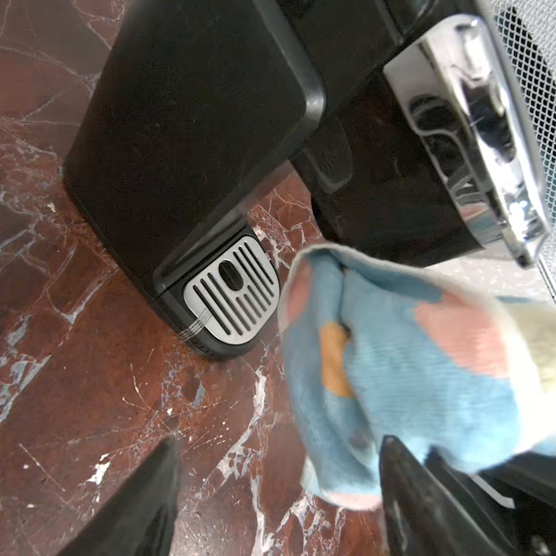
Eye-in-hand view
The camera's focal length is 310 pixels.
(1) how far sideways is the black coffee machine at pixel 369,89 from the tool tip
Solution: 3.4 cm right
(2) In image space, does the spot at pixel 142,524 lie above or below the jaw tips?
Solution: below
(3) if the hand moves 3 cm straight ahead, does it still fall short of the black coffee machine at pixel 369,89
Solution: yes
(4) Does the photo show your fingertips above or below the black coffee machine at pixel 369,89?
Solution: below
